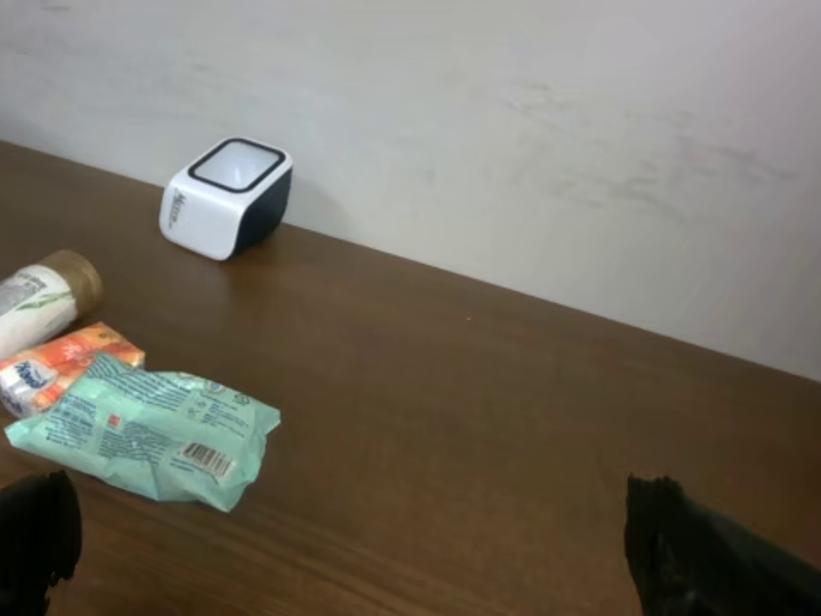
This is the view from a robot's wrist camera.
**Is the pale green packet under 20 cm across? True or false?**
True

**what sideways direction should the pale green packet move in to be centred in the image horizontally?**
Right

